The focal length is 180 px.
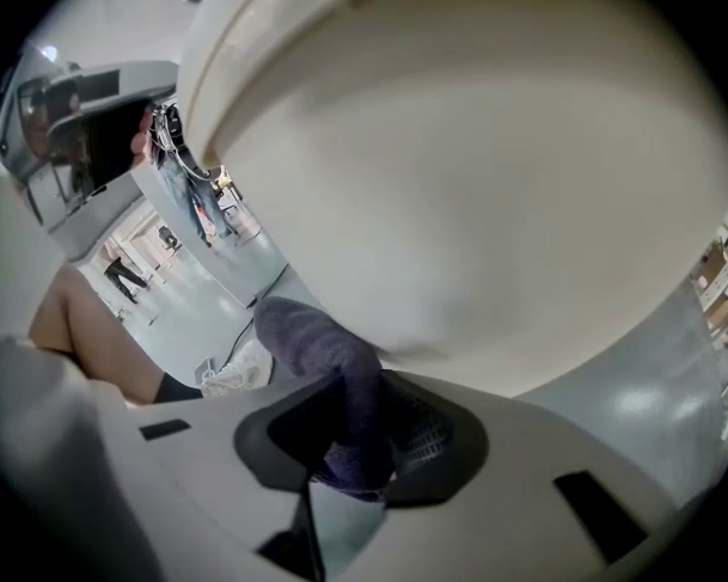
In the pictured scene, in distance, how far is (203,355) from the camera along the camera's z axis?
0.49m

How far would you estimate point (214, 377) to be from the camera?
28.6cm

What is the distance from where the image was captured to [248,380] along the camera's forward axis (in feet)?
1.05

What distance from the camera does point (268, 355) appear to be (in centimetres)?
38.3

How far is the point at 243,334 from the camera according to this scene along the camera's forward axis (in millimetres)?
508

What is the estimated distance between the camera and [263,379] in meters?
0.35

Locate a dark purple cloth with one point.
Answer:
[359, 386]

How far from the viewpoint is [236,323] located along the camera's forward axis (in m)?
0.55

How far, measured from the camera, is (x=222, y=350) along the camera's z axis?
485 millimetres
